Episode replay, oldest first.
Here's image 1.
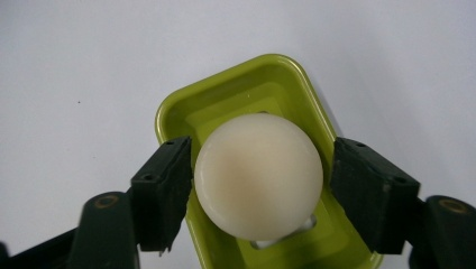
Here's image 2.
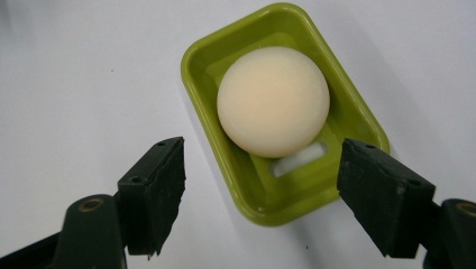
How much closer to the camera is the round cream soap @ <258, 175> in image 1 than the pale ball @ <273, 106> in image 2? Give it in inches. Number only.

1.5

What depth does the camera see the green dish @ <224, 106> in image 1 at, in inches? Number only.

6.3

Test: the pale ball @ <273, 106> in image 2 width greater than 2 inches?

yes

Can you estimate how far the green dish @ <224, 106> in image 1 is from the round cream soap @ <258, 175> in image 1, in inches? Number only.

2.9

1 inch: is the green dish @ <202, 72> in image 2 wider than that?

yes

